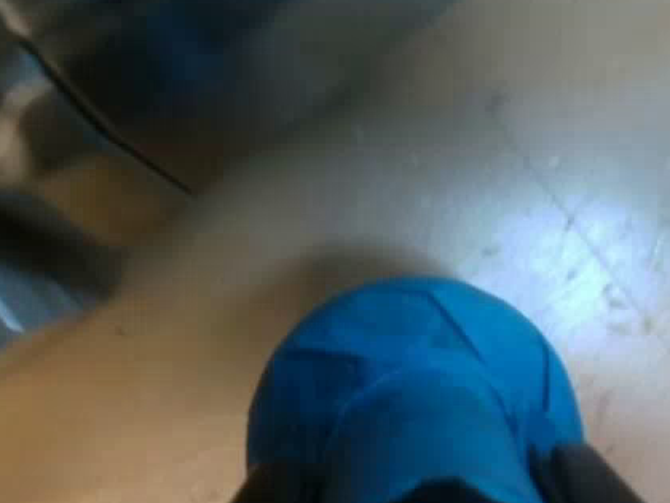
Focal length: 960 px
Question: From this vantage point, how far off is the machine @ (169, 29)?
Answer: 12.2 centimetres.

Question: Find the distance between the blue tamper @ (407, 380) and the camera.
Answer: 12.0 centimetres.

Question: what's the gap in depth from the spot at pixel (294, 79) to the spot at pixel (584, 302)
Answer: 3.3 centimetres.

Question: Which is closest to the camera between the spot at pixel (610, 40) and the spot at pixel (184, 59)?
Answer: The spot at pixel (184, 59).

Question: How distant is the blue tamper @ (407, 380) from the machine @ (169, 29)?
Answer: 5.2 centimetres.

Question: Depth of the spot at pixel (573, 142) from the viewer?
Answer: 17.7 centimetres.

